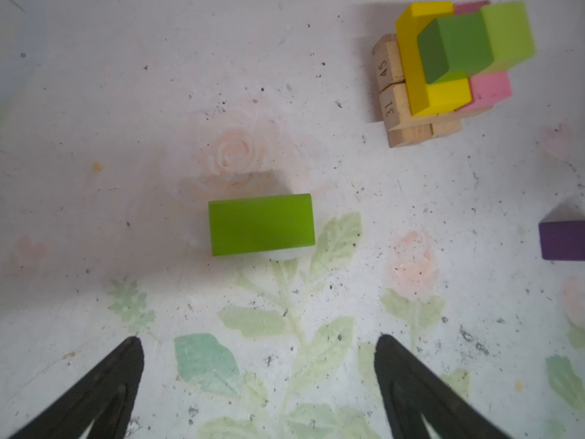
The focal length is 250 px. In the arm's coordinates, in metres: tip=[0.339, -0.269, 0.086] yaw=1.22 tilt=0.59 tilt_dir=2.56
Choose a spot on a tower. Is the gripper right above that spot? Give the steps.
Tower: pixel (451, 68)
Going straight down, the gripper lands at: (242, 304)
Error right in the image ≈ 0.107 m
Error up in the image ≈ 0.126 m
Image right, in the arm's axes = (cos(yaw), sin(yaw)) = (cos(1.22), sin(1.22)) = (0.344, 0.939)
Image up, in the arm's axes = (-sin(yaw), cos(yaw)) = (-0.939, 0.344)
Move = error right × image right + error up × image up = 0.107 × (0.344, 0.939) + 0.126 × (-0.939, 0.344) = (-0.082, 0.144) m
Goal = tip + move = (0.339, -0.269) + (-0.082, 0.144) = (0.257, -0.125) m
Length of the move = √((-0.082)² + 0.144²) = 0.166 m
Lined up (within 0.02 m)? 0.166 ≥ 0.02, so no
